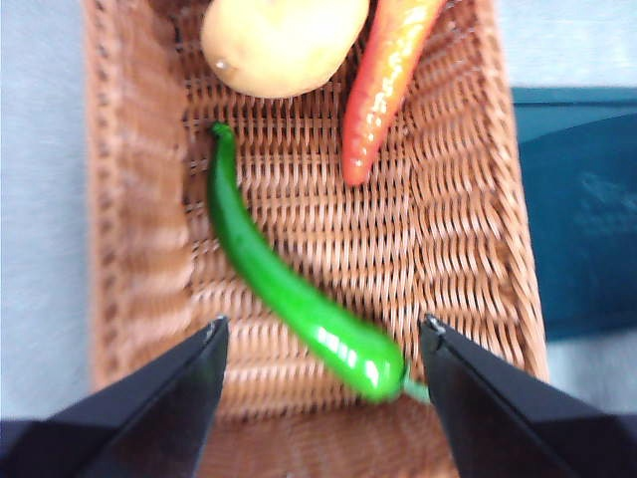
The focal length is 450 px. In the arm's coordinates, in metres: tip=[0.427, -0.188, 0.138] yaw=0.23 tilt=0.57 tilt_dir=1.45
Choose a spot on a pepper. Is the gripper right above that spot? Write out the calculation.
Pepper: pixel (290, 300)
Where the gripper would land: (287, 327)
Error right in the image ≈ 0.001 m
Error up in the image ≈ 0.013 m
Image right, in the arm's axes = (cos(yaw), sin(yaw)) = (cos(0.23), sin(0.23)) = (0.974, 0.228)
Image up, in the arm's axes = (-sin(yaw), cos(yaw)) = (-0.228, 0.974)
Move = error right × image right + error up × image up = 0.001 × (0.974, 0.228) + 0.013 × (-0.228, 0.974) = (-0.002, 0.013) m
Target = tip + move = (0.427, -0.188) + (-0.002, 0.013) = (0.425, -0.175) m
Length of the move = √((-0.002)² + 0.013²) = 0.013 m
Lined up (within 0.02 m)? 0.013 < 0.02, so yes
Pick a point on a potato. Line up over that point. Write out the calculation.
Potato: pixel (281, 42)
Where the gripper would land: (287, 327)
Error right in the image ≈ -0.008 m
Error up in the image ≈ 0.126 m
Image right, in the arm's axes = (cos(yaw), sin(yaw)) = (cos(0.23), sin(0.23)) = (0.974, 0.228)
Image up, in the arm's axes = (-sin(yaw), cos(yaw)) = (-0.228, 0.974)
Move = error right × image right + error up × image up = -0.008 × (0.974, 0.228) + 0.126 × (-0.228, 0.974) = (-0.037, 0.121) m
Target = tip + move = (0.427, -0.188) + (-0.037, 0.121) = (0.390, -0.067) m
Length of the move = √((-0.037)² + 0.121²) = 0.127 m
Lined up already (within 0.02 m)? 0.127 ≥ 0.02, so no
